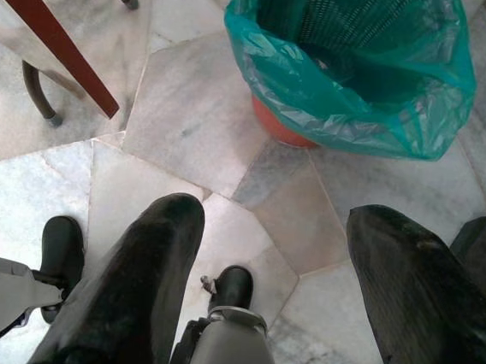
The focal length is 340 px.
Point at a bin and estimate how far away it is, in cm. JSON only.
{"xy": [358, 68], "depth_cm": 58.4}
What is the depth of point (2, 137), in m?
0.651
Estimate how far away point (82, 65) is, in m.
0.299
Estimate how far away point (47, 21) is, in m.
0.240
